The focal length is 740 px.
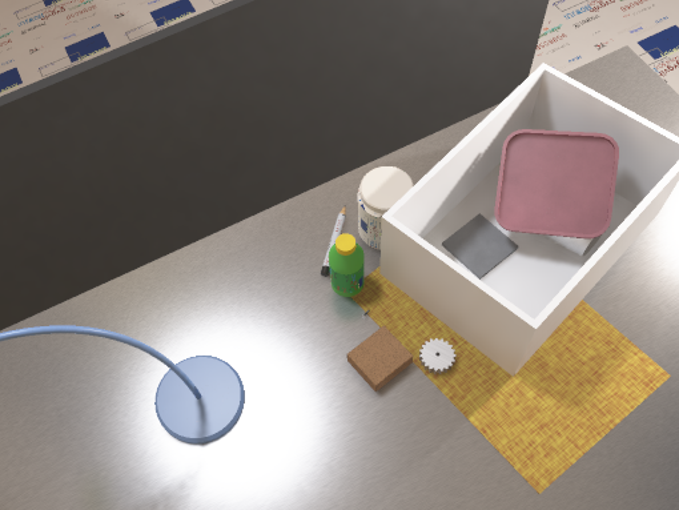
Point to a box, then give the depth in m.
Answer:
[380,358], 1.107 m

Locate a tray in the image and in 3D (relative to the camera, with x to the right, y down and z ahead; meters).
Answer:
[557,183], at (0.330, -0.109, 1.164)

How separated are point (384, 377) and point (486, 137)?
404 mm

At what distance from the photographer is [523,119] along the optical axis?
1.26 meters

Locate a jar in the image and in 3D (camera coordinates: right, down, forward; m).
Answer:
[378,200], at (0.058, -0.083, 1.136)

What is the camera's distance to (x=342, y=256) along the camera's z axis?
1.10m

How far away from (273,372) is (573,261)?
0.51 m

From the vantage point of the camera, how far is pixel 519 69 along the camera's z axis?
1764mm

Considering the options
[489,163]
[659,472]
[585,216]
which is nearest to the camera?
[659,472]

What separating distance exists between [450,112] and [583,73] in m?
0.40

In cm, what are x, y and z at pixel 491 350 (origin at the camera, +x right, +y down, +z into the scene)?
(22.2, 14.1, 110.9)

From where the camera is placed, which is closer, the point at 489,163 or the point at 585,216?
the point at 585,216

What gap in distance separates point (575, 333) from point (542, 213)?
0.19m

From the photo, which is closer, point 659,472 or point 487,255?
point 659,472

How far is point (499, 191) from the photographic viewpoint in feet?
3.85

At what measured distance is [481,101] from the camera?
1.79m

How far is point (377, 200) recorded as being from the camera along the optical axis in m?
1.14

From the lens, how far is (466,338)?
3.753 ft

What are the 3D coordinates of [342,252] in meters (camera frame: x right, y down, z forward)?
(0.004, -0.004, 1.093)

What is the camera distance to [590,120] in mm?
1197

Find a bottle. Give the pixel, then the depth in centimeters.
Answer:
[346, 266], 111.3 centimeters
